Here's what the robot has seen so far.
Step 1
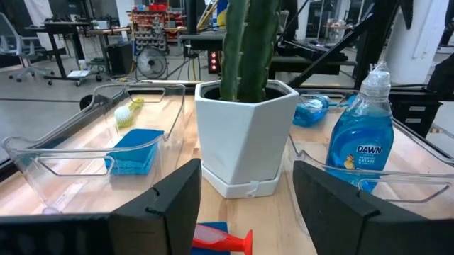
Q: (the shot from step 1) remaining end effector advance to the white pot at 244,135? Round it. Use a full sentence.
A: Moving straight along its axis, the tool tip reaches the level of the white pot at 244,135 after 0.16 m.
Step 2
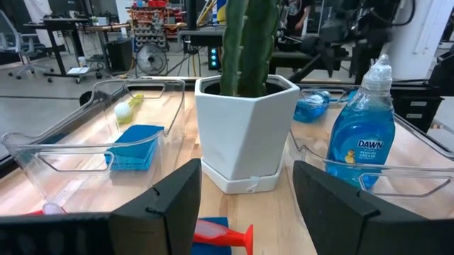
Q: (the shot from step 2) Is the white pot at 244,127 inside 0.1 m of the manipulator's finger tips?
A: no
